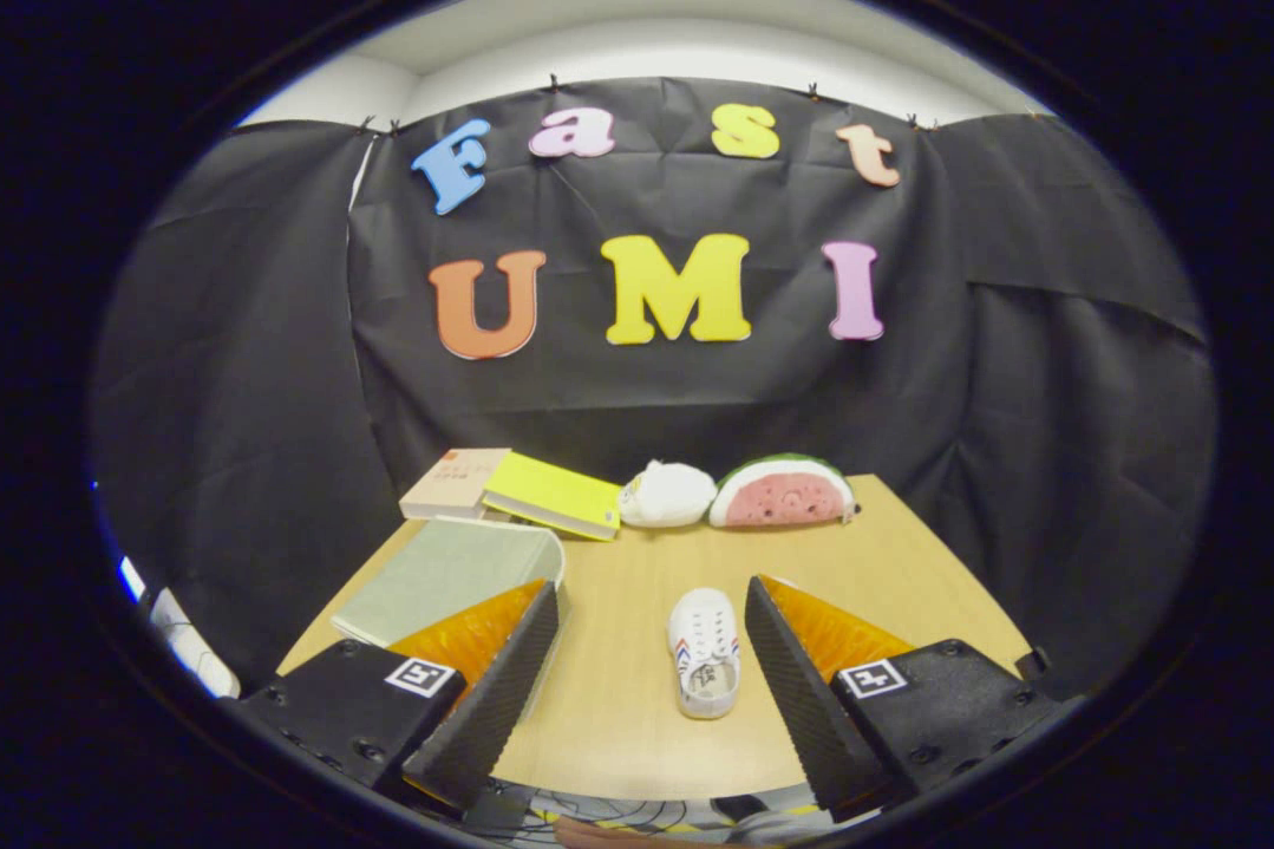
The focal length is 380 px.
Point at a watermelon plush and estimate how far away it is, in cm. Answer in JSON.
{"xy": [783, 492], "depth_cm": 66.9}
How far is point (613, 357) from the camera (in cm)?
87.2
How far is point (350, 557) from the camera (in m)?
0.76
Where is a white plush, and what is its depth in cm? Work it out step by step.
Location: (668, 494)
Edges: (620, 494), (716, 494)
Size in pixels = 716 - 620 = 96 px
Actual size ≈ 17.9 cm
Distance from the camera = focal length · actual size / size in pixels = 380 · 17.9 / 96 = 70.9 cm
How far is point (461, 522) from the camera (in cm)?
48.3
